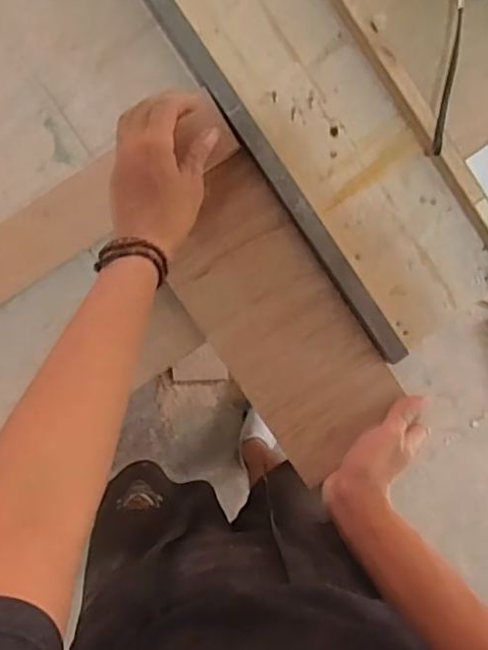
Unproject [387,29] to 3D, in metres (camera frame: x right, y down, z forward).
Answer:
(0.136, -0.279, 0.598)

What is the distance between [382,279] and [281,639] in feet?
1.15

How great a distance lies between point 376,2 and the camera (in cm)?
60.1

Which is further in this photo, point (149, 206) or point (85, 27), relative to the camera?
point (85, 27)

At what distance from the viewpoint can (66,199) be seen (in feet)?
1.88

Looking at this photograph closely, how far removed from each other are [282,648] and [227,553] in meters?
0.19

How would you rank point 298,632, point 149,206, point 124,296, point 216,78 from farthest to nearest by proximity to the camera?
point 216,78, point 149,206, point 124,296, point 298,632

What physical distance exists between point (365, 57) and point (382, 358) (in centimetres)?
28.2

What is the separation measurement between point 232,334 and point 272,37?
0.28 m

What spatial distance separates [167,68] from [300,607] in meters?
0.50

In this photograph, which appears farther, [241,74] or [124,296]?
[241,74]

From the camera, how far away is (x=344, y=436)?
1.905 feet

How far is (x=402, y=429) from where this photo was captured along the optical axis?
0.55 m

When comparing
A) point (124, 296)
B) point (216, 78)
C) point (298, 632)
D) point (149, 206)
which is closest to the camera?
point (298, 632)

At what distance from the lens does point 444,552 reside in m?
1.51

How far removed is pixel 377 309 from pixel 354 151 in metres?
0.15

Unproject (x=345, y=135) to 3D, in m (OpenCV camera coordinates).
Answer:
(0.095, -0.178, 0.581)

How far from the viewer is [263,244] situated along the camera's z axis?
580 millimetres

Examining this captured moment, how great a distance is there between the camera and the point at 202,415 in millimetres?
1504

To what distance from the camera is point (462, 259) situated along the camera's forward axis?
0.58m

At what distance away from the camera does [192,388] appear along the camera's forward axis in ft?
4.92

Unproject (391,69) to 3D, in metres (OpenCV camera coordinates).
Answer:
(0.132, -0.227, 0.559)

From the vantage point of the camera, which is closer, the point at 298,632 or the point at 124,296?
the point at 298,632
